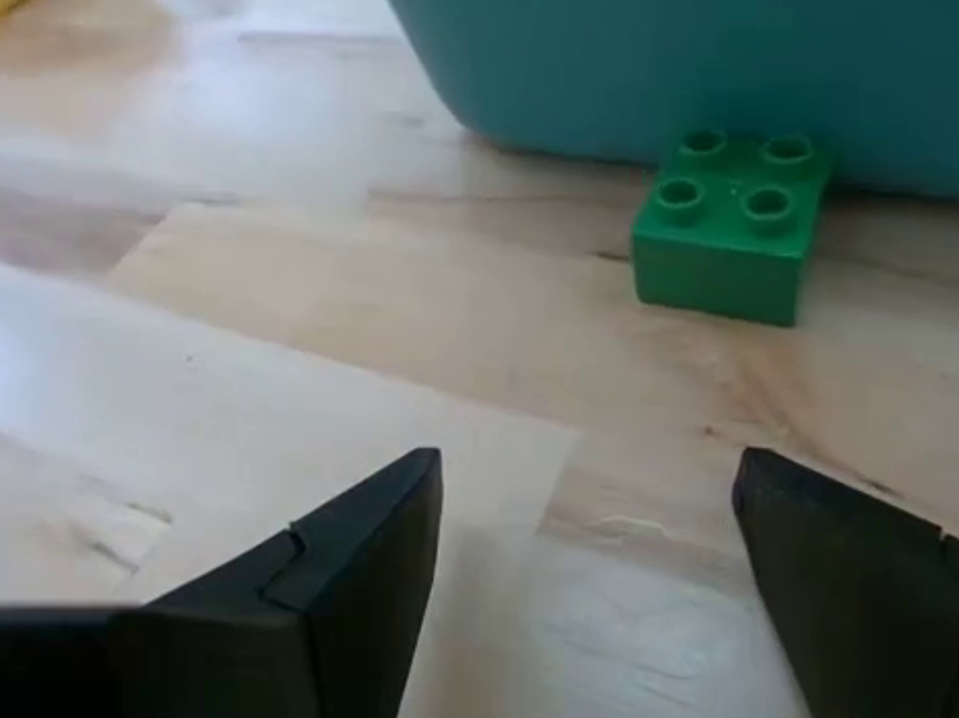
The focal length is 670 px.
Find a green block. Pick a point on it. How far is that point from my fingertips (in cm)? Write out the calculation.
Where the fingertips would meet: pixel (596, 476), depth ≈ 10.9 cm
Green block: pixel (726, 226), depth ≈ 12.6 cm
Forward = object depth - fingertip depth = 12.6 - 10.9 = 1.7 cm
Right of the fingertips ≈ 2.6 cm
Down from the fingertips ≈ -4.4 cm
Distance = sqrt(forward^2 + right^2 + down^2) = sqrt(1.7^2 + 2.6^2 + (-4.4)^2) = 5.4 cm
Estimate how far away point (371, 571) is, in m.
0.07
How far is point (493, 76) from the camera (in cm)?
15.9
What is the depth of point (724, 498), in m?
0.11
